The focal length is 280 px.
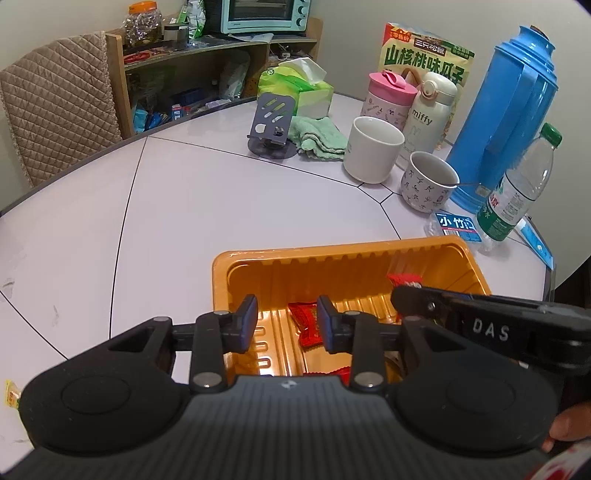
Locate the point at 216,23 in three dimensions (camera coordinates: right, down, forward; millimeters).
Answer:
(-289, -838, 838)

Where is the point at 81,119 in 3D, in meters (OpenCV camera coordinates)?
(-0.749, -0.414, 0.726)

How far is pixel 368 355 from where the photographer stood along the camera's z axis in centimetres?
7.1

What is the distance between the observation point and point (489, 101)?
1.026ft

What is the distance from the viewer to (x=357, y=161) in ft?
1.314

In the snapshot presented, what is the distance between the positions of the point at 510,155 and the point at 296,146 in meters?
0.369

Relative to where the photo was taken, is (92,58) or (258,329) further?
(92,58)

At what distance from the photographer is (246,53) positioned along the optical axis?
990mm

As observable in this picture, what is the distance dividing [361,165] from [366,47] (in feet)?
3.026

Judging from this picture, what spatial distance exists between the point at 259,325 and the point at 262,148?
1.007ft

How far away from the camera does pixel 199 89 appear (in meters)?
1.114

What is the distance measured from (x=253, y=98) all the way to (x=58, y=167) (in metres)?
0.803

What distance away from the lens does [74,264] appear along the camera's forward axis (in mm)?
268

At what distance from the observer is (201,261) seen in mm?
302

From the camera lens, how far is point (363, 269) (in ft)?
0.865

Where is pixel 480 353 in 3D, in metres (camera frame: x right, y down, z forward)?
(0.056, 0.035, 0.060)

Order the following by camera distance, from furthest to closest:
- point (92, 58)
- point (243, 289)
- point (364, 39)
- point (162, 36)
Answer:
point (364, 39)
point (162, 36)
point (92, 58)
point (243, 289)

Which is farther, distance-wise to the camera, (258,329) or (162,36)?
(162,36)

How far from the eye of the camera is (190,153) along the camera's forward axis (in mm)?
432

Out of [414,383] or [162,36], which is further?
[162,36]

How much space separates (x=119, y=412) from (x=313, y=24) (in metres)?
1.440

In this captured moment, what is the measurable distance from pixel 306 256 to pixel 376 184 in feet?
0.839

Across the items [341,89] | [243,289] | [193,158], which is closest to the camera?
[243,289]
